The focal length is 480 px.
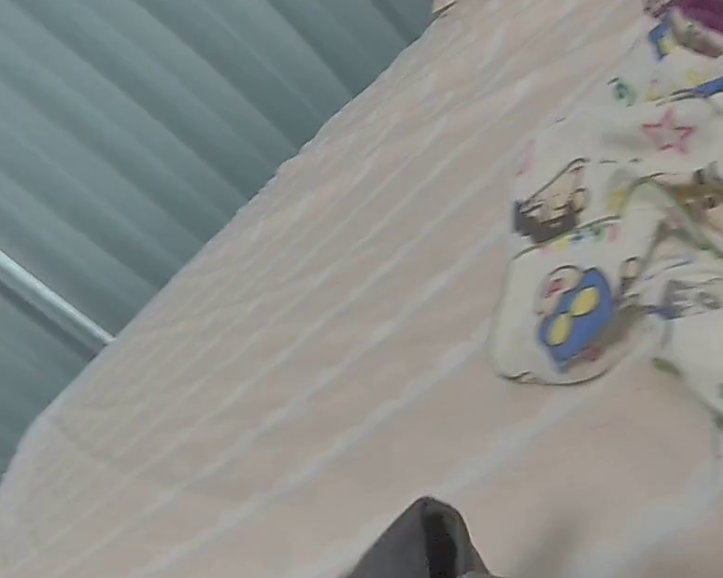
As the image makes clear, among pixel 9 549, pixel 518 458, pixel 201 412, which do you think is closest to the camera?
pixel 518 458

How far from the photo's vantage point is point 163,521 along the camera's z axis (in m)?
0.38

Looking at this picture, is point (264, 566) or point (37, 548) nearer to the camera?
point (264, 566)

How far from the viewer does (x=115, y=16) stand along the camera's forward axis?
107.5cm

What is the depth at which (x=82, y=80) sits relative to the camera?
1.11m

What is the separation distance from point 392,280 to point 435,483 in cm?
20.4

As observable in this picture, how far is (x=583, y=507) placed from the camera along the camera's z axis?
7.65 inches

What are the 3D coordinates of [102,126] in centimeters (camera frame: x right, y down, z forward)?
(-68.3, -46.8, 117.7)

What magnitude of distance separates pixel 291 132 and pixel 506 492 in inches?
49.26

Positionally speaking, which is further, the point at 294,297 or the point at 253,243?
the point at 253,243

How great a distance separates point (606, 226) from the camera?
0.23 meters

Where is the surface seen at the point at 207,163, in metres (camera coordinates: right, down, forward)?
(-0.415, -0.358, 1.299)

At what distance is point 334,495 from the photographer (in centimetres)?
28.8

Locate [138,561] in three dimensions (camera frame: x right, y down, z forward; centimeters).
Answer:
(-18.8, 24.3, 35.5)

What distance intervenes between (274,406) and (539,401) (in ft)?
0.76

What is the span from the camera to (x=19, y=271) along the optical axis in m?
1.24

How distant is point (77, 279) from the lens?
132.4 centimetres

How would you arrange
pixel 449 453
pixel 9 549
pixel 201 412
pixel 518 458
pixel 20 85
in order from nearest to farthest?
pixel 518 458, pixel 449 453, pixel 201 412, pixel 9 549, pixel 20 85

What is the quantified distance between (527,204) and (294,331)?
10.65 inches

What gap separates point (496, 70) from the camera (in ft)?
1.86

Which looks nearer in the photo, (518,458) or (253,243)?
(518,458)

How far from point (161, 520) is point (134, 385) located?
391mm

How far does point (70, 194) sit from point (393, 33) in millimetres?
1016
